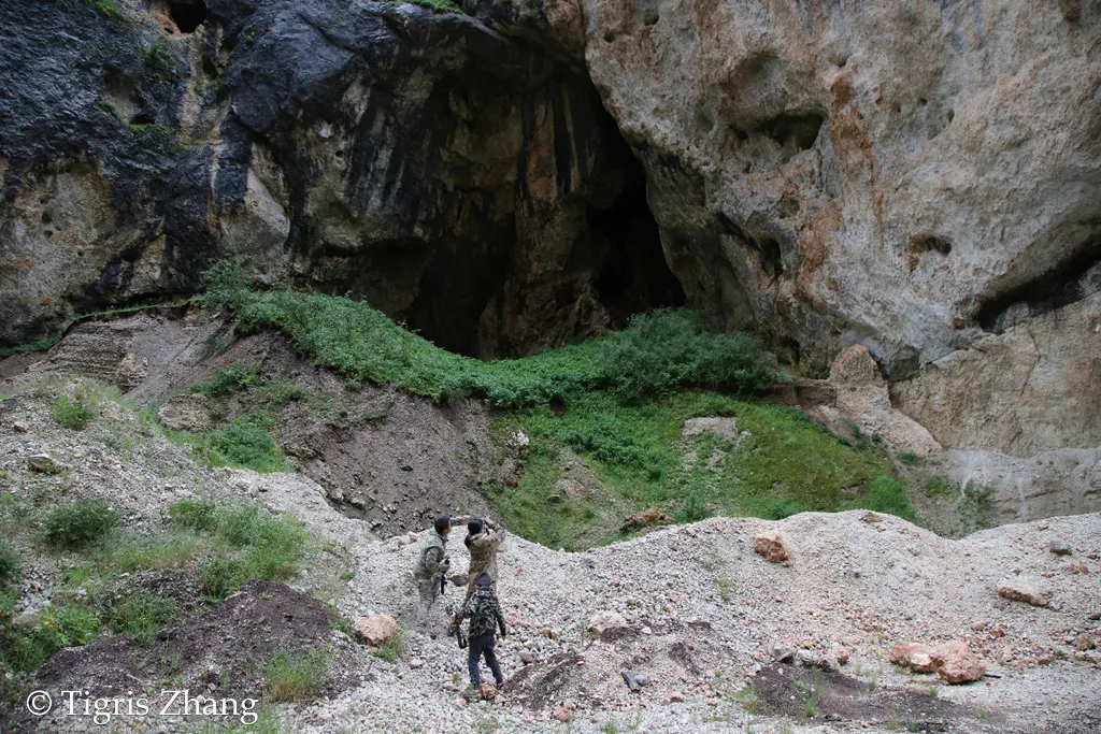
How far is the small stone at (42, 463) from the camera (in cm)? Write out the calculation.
Edge pixels: (27, 462), (61, 466)
Physical span ≈ 39.2 cm
Span in the image = √((61 - 27)² + (466 - 462)²) = 34 px
Focal length ≈ 870 px
Distance = focal length × physical span / span in the image = 870 × 39.2 / 34 = 1003.1 cm
